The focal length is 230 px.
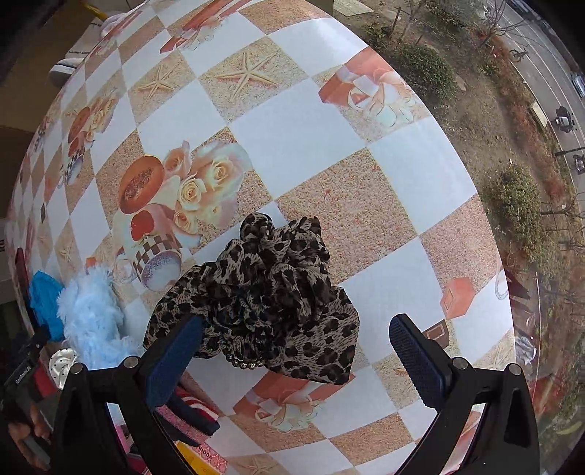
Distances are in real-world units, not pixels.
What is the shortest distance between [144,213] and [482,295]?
0.27m

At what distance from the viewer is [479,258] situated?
123 millimetres

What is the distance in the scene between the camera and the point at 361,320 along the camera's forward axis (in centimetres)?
13.7

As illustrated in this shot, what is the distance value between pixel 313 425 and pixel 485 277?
7.23 inches

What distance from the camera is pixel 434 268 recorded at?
12.8 cm

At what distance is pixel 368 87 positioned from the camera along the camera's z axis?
4.78 inches

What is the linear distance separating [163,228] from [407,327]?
0.16 metres

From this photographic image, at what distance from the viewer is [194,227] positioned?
14.2 centimetres

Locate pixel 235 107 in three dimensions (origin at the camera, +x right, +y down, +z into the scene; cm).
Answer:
(-4.1, -9.9, 13.2)

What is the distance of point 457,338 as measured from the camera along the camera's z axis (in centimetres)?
12.9

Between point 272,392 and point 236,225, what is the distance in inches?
5.03

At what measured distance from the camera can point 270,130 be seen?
132mm

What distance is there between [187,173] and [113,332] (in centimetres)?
13.7

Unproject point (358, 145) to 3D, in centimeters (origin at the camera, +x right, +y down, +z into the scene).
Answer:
(4.1, -6.5, 12.7)

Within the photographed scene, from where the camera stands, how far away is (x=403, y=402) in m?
0.14

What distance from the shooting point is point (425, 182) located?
12.4 centimetres

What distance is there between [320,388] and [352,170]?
0.508 ft

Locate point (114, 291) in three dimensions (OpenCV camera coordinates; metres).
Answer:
(-0.162, 0.039, 0.153)
